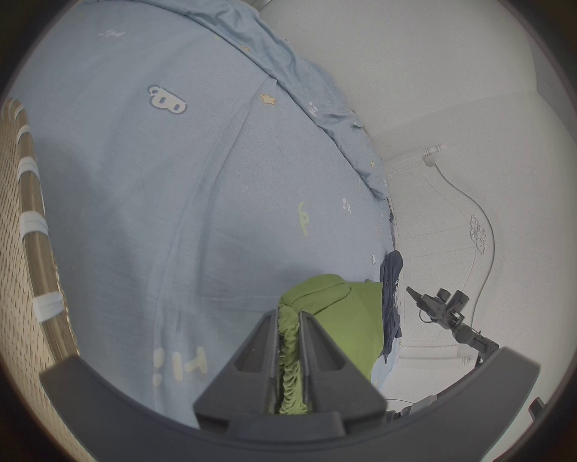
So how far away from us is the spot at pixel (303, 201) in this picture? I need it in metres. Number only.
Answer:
0.248
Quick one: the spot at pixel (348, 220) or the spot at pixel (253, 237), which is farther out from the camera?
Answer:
spot at pixel (348, 220)
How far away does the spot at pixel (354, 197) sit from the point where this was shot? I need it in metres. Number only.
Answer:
0.455
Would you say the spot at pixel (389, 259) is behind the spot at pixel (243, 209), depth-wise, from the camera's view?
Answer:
yes
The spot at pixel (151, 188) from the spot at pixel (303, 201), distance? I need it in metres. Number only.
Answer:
0.202
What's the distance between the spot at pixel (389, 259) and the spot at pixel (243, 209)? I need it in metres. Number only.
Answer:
0.700
